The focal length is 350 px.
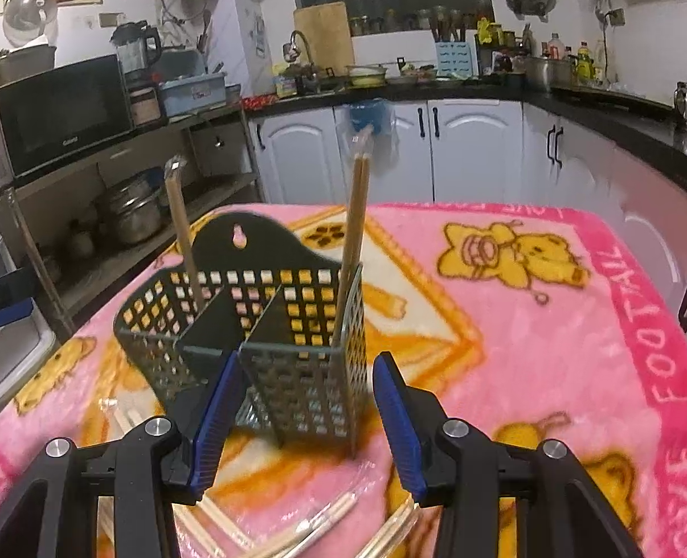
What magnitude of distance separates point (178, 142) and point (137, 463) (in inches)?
72.27

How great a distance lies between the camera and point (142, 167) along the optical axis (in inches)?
52.81

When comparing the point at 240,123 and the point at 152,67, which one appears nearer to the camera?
the point at 152,67

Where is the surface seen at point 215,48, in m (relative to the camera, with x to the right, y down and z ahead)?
(-0.679, -1.298, 1.547)

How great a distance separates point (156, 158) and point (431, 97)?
127.8 centimetres

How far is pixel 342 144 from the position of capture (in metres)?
1.482

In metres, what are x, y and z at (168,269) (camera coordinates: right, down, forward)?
(-0.148, -0.008, 0.271)

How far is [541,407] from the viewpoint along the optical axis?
0.241 m

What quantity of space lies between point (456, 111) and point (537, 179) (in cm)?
42.7

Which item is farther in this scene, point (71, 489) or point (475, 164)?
point (475, 164)

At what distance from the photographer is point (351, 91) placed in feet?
4.400

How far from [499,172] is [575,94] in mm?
599

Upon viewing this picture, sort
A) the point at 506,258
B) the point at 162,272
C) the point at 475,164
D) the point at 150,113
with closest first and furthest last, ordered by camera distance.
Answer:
the point at 162,272 → the point at 506,258 → the point at 150,113 → the point at 475,164

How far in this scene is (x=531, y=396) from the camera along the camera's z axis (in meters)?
0.252

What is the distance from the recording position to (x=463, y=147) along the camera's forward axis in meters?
1.341

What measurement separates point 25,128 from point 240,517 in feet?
3.166

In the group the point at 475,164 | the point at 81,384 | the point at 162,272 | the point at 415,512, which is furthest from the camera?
the point at 475,164

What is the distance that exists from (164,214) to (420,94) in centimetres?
112.1

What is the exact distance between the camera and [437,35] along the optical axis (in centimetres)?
152.3

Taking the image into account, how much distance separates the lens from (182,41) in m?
1.420

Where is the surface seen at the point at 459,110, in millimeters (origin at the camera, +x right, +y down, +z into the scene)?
(493, -681, 1262)

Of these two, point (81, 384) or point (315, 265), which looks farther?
point (81, 384)

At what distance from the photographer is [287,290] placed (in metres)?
0.258
